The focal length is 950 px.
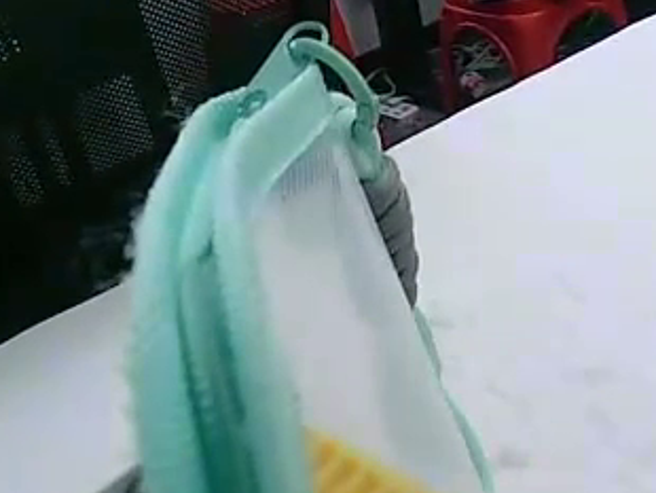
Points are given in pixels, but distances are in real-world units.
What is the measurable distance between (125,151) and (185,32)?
0.316ft

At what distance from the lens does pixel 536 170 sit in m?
0.55

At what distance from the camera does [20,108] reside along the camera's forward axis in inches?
24.51

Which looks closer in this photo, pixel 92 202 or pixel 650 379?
pixel 650 379

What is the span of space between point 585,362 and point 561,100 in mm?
256

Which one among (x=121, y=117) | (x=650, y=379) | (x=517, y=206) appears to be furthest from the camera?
(x=121, y=117)

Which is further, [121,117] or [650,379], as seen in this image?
[121,117]

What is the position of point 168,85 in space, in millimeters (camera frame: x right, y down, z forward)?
(-111, -112, 661)

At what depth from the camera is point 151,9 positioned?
2.010ft

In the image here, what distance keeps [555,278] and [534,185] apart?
0.09 meters

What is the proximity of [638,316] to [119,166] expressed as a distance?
0.40 m

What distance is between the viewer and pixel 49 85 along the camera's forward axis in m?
0.62

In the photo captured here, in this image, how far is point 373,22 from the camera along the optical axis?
2203 millimetres

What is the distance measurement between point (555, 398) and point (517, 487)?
0.05m

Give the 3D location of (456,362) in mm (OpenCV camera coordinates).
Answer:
(57, 52, 424)

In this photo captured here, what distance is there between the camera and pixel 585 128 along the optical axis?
57.6 cm

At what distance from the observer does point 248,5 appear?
0.65 metres

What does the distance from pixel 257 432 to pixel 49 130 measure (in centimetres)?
57.0

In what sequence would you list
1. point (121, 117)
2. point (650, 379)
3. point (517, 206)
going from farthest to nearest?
point (121, 117) > point (517, 206) > point (650, 379)

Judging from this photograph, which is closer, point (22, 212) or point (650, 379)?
point (650, 379)

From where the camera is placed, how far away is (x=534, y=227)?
0.50 metres

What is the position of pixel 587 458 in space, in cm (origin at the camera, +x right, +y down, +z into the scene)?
(9.8, 8.0, 36.0)

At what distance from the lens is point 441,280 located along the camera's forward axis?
48.0 centimetres
